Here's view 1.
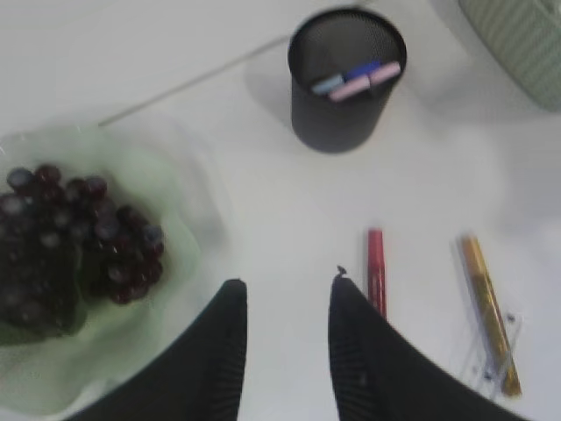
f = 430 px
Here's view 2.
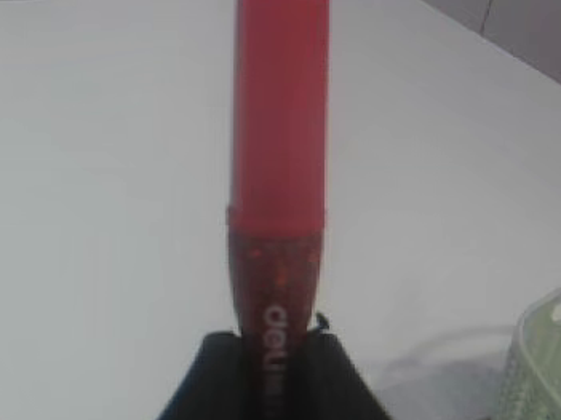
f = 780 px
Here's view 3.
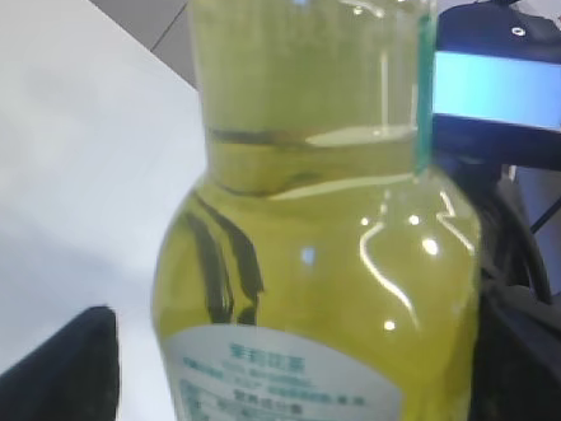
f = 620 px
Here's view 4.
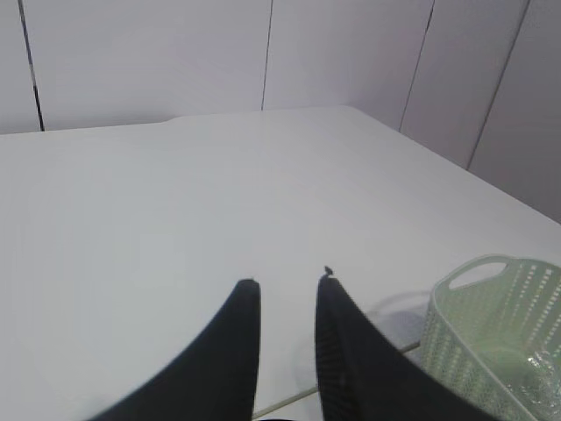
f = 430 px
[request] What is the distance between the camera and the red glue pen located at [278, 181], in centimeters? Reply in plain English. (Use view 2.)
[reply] Somewhere near 10.0 cm.
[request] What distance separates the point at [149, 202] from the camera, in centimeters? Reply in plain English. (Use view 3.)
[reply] The camera is 59.2 cm from the point at [149, 202].
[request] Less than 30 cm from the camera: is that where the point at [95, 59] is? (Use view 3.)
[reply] no
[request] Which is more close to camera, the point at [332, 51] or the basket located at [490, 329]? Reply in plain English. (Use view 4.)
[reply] The basket located at [490, 329] sits closer.
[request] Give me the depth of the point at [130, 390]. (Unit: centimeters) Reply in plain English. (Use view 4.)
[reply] Somewhere near 32.5 cm.
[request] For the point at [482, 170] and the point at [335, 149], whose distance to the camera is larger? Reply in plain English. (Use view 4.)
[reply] The point at [482, 170], by depth.
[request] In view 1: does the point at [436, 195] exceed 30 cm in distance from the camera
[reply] yes
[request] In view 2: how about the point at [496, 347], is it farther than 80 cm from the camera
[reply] no
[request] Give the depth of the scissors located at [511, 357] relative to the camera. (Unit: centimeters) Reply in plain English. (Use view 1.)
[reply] I'd say 32.9 cm.
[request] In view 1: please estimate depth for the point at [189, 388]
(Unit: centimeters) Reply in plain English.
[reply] The point at [189, 388] sits about 7.0 cm away.
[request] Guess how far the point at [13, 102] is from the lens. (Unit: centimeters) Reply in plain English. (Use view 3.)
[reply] The point at [13, 102] sits about 55.4 cm away.
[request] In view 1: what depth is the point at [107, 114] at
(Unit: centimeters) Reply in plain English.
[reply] 40.7 cm from the camera.
